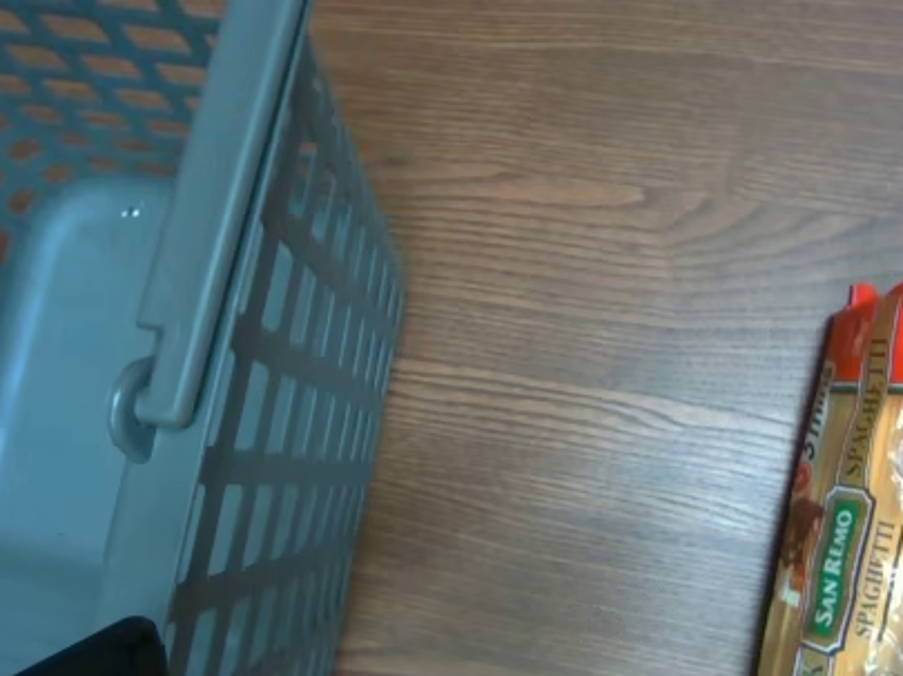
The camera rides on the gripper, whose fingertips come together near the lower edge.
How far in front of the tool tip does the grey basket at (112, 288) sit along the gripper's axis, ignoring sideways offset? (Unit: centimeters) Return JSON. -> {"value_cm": 35.7}
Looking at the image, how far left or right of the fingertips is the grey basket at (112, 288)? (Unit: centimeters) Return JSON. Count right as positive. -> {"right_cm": -26.0}
